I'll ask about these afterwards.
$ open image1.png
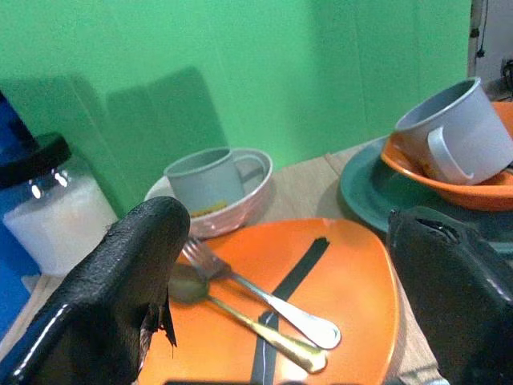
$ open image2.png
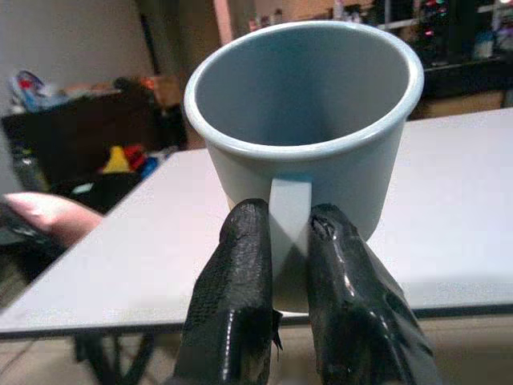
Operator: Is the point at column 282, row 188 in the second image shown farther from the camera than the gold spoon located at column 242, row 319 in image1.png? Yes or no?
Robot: no
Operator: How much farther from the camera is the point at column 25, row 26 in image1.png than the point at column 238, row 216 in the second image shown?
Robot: 28.2 cm
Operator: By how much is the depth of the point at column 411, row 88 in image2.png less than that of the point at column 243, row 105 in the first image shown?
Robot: 35.3 cm
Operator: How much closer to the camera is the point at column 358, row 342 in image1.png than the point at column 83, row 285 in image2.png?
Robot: 21.0 cm
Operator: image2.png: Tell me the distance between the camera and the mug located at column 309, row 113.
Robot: 15.6 cm
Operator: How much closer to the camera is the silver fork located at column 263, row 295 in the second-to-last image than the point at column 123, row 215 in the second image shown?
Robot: 35.9 cm
